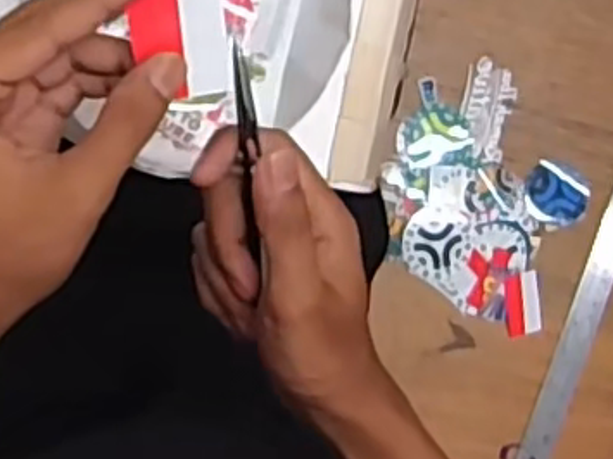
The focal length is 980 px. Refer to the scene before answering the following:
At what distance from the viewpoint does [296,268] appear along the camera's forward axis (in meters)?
0.41

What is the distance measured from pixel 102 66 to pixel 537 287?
48.8 cm

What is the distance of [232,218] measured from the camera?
16.99 inches

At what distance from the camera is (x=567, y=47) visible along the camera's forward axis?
800 millimetres

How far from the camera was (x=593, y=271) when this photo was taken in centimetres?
80.9

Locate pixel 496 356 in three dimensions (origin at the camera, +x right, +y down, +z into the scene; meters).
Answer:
(0.158, 0.105, 0.800)

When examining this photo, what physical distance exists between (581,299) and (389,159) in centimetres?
20.4

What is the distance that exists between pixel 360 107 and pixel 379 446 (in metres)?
0.24

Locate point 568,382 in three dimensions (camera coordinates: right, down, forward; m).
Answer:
(0.221, 0.129, 0.805)

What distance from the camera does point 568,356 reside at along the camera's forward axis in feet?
2.64

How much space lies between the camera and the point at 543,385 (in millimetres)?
804

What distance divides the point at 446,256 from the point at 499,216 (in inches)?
2.19

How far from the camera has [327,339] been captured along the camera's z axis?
0.42m

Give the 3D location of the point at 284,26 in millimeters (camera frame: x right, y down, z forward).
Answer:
(-12, -121, 590)

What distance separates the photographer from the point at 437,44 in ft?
2.57

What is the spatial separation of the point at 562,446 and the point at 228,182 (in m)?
0.50

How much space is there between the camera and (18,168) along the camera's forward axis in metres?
0.37
